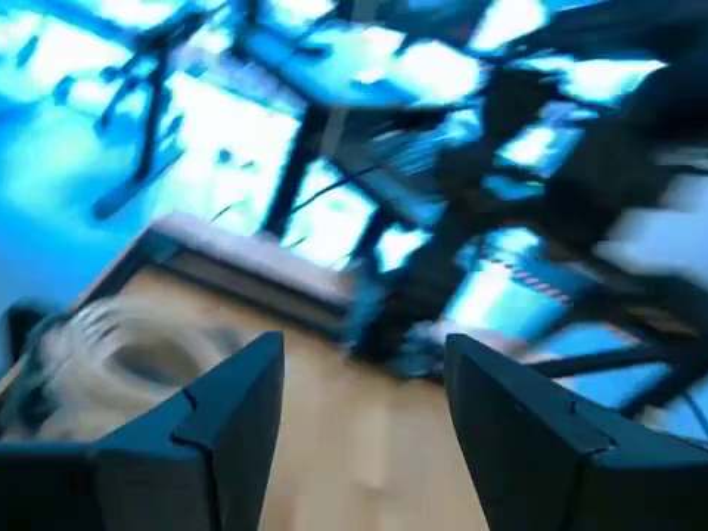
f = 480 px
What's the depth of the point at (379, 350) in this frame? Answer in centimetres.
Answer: 66.8
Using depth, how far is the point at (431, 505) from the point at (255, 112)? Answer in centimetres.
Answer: 273.5
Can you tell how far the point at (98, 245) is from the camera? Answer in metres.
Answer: 1.712
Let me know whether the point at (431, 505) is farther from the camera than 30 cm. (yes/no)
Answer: Yes
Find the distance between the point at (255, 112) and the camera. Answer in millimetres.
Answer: 2901
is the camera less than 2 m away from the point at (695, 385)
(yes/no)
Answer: Yes
